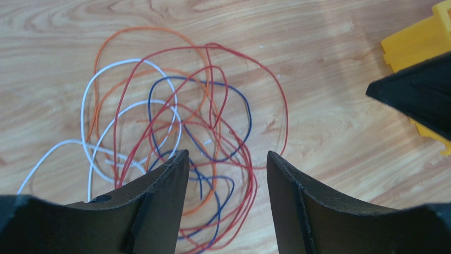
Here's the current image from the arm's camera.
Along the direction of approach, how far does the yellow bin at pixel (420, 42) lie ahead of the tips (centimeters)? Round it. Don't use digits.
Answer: Seventeen centimetres.
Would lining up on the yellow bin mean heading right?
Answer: Yes.
